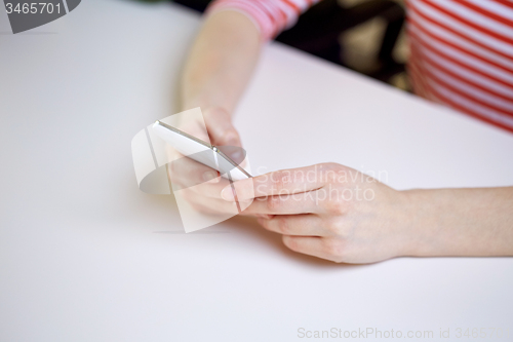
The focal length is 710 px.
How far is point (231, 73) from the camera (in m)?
0.900
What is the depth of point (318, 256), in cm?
71.2
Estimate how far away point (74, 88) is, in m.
0.902
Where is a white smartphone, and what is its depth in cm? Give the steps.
Position in the image: (200, 151)
Edge pixels: (153, 124), (247, 178)
Size in pixels = √((247 - 153)² + (178 - 124)²) = 108 px
Physical size ≈ 10.0 cm
Depth = focal length · physical size / size in pixels = 710 · 10.0 / 108 = 65.7 cm
